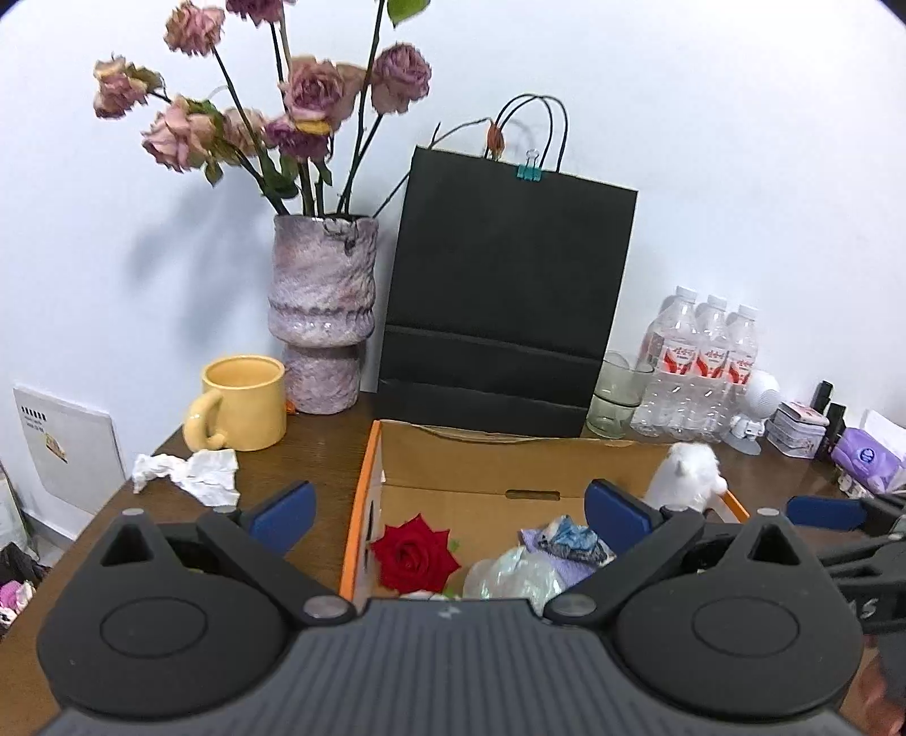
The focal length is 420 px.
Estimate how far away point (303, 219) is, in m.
0.413
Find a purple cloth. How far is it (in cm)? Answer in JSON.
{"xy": [573, 568], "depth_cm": 30.5}
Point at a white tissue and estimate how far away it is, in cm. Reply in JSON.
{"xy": [205, 476], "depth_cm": 34.6}
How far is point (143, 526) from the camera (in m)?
0.071
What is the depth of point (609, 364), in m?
0.557
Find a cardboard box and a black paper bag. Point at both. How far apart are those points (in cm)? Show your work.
Cardboard box: pixel (482, 486), depth ≈ 41.6 cm
Black paper bag: pixel (508, 269), depth ≈ 45.4 cm
Difference across the image ≈ 23.1 cm
Depth difference = 45.4 - 41.6 = 3.8 cm
Total distance = √(difference across the image² + depth difference²) = √(23.1² + 3.8²) = 23.4 cm
